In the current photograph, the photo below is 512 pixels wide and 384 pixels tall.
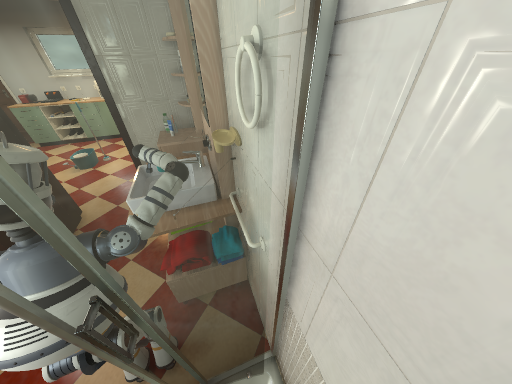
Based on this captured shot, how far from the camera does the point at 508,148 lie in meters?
0.117

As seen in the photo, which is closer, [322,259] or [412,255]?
[412,255]

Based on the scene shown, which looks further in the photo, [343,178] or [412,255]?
[343,178]

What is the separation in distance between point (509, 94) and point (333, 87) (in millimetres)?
161

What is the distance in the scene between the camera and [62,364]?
0.609 meters

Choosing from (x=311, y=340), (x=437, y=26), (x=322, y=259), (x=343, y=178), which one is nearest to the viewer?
(x=437, y=26)

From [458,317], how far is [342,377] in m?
0.355

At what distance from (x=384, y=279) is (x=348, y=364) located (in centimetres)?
25.3

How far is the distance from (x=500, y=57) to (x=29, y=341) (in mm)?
931

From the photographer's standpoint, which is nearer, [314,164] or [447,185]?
[447,185]

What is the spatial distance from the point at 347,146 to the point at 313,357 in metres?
0.600

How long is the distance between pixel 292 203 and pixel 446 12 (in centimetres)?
29.6

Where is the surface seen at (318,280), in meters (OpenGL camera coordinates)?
(0.135, -0.191, -0.394)

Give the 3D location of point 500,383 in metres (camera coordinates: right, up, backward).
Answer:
(0.194, -0.152, -0.145)

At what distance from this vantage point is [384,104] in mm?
184

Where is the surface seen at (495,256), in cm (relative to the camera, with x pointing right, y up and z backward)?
(17.4, -4.7, -13.3)

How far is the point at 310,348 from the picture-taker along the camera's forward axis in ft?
1.719

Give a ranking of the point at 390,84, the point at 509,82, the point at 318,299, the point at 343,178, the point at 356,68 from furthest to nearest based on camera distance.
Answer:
the point at 318,299 → the point at 343,178 → the point at 356,68 → the point at 390,84 → the point at 509,82

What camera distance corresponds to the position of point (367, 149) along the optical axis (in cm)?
21.3

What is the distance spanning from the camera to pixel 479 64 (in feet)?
0.397

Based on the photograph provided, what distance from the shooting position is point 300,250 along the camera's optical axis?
45.0cm

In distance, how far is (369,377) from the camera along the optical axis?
0.298 meters

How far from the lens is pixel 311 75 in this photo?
0.242 metres
